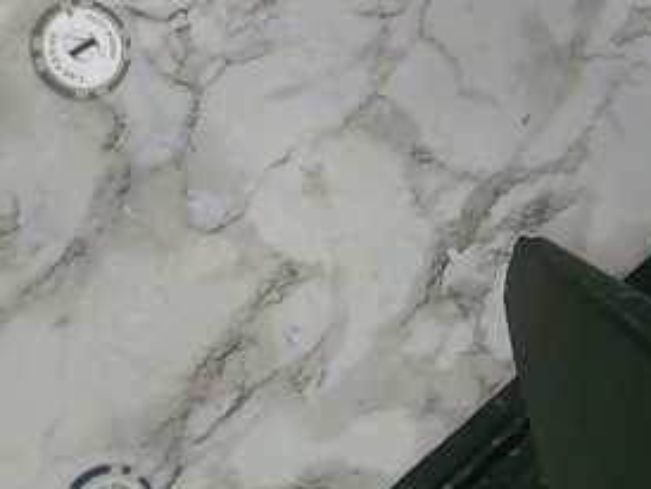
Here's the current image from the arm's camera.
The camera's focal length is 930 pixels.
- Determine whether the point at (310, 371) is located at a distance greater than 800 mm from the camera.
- Nope.
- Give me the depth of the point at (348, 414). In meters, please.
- I'd estimate 0.430 m.
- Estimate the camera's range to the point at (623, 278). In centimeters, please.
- 52.0 cm from the camera.
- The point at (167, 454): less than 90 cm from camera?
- Yep.
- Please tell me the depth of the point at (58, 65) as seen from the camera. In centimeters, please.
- Looks like 35.1 cm.
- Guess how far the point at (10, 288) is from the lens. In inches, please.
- Its depth is about 13.7 in.
